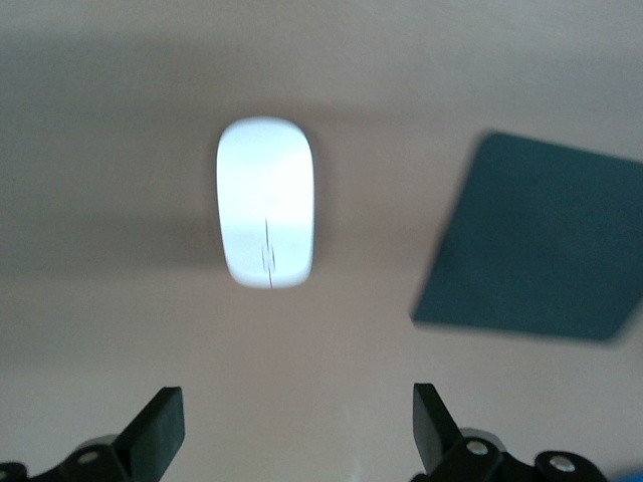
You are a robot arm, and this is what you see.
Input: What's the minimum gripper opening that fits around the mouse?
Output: Probably around 0.061 metres.
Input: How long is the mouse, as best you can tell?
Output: It measures roughly 0.118 metres.
